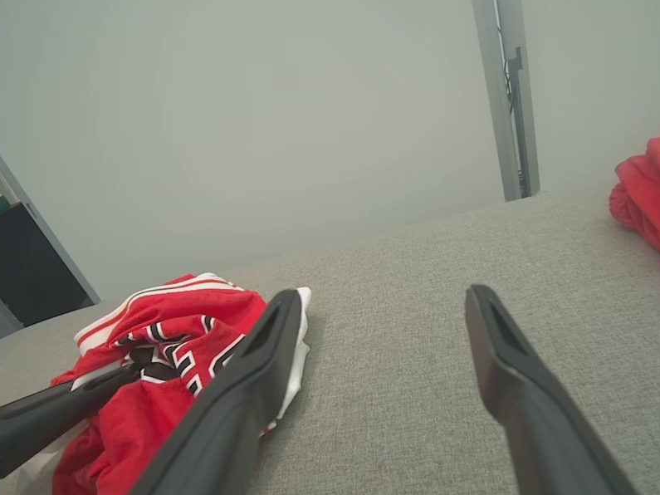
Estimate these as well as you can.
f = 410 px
far object pixel (235, 220) vs pixel (282, 355) ... Pixel (235, 220).
point-to-point distance pixel (235, 220)–pixel (12, 237) ... 1132 mm.
distance camera to pixel (540, 334) ... 252 mm.
pixel (363, 354) camera range ... 293 mm.
closest between pixel (21, 66) and pixel (12, 237) ... Pixel (21, 66).
pixel (363, 354) ↔ pixel (282, 355) distance ... 215 mm.
measured depth of pixel (559, 240) ... 345 mm.
